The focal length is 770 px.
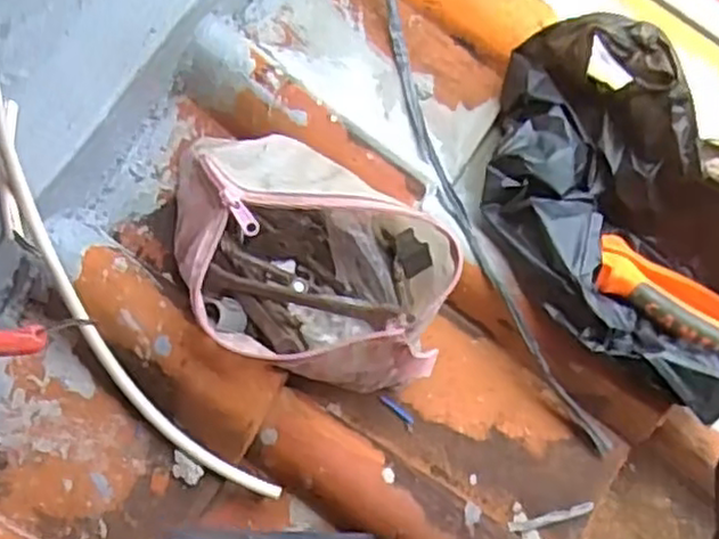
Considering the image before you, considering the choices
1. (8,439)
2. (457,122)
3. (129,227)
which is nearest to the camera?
(8,439)

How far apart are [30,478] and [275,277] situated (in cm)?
20.8

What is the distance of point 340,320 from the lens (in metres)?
0.524

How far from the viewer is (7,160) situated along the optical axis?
0.448 metres

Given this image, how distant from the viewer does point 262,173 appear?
1.646ft

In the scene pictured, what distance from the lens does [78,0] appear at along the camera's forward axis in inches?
19.67

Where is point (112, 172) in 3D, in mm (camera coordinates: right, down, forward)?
(-180, -70, 554)

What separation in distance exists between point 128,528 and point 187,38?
1.114ft

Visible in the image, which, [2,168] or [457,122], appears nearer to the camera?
[2,168]

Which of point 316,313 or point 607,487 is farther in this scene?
point 607,487

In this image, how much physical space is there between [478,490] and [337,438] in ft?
0.410

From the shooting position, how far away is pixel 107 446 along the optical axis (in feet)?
1.687

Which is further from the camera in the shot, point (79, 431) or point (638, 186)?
point (638, 186)

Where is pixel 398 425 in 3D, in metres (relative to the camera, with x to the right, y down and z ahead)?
(0.028, 0.114, 0.571)

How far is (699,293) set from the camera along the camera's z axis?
62.0cm

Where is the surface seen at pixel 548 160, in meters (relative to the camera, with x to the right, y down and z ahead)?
(0.137, -0.079, 0.569)

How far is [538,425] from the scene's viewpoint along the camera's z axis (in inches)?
23.39

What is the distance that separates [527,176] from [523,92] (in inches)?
2.86

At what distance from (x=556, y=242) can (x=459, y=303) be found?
3.58 inches

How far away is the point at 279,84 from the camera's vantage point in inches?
21.79

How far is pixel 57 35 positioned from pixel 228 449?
0.963ft

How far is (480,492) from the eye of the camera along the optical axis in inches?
22.62

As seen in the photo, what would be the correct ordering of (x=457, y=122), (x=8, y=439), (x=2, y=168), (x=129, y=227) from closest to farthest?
(x=2, y=168) → (x=8, y=439) → (x=129, y=227) → (x=457, y=122)
